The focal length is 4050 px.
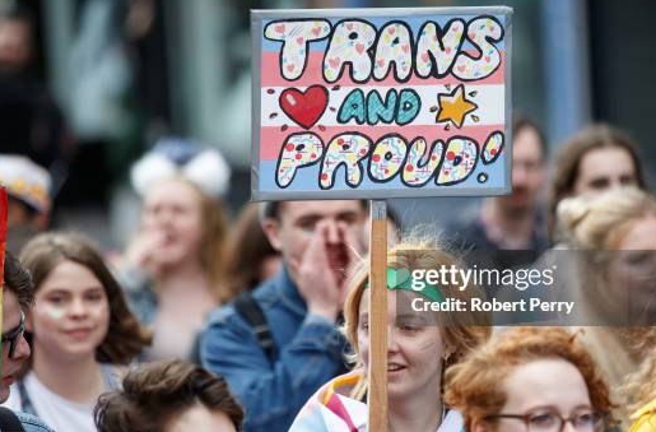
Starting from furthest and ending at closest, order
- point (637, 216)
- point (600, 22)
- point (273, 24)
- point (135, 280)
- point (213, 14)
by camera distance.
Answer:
point (213, 14) → point (600, 22) → point (135, 280) → point (637, 216) → point (273, 24)

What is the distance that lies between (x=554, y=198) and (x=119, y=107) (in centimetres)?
2148

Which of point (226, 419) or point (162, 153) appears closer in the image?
point (226, 419)

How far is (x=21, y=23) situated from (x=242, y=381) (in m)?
13.6

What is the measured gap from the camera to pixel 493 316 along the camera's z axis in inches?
381

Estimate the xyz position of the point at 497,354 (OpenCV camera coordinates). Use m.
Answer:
(0.38, 0.31, 9.15)

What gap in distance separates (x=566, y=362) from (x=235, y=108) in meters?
26.3

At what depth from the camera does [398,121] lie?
31.9 feet

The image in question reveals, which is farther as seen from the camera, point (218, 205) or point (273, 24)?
point (218, 205)

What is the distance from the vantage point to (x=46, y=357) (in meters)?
11.9

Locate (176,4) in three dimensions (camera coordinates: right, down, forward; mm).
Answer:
(-1347, -1879, 35931)

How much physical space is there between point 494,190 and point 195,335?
4.34 metres

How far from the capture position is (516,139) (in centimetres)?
1697

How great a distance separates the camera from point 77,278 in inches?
474

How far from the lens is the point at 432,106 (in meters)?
9.72

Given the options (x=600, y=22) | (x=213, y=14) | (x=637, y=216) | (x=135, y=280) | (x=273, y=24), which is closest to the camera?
(x=273, y=24)

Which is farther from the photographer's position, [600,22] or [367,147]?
[600,22]

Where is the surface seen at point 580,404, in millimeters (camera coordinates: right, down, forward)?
(550, 411, 8822)

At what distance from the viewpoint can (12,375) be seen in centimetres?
977

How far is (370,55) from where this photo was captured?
9678mm

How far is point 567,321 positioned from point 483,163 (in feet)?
1.41

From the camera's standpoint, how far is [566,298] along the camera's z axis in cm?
974

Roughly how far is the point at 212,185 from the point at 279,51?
23.8 ft
